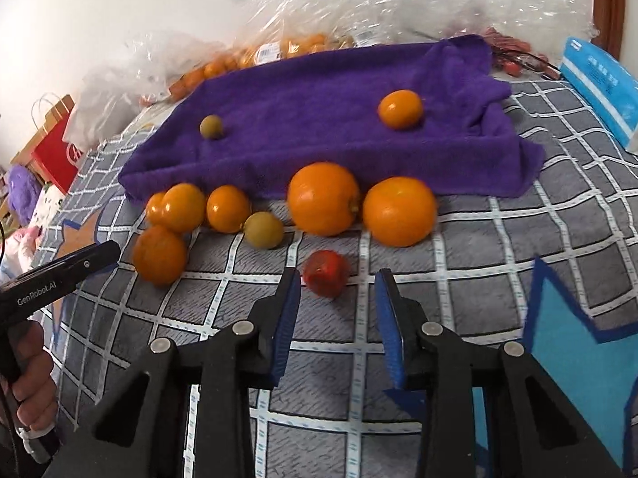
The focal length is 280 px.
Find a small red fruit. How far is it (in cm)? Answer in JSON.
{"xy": [326, 272], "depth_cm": 13.1}
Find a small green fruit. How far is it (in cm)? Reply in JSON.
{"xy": [211, 126], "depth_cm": 25.4}
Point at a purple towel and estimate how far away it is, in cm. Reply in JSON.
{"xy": [332, 116], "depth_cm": 25.1}
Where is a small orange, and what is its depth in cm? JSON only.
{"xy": [400, 108], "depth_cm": 20.2}
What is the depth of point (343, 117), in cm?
24.6
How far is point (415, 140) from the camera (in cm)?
15.7
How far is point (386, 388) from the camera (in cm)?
10.0
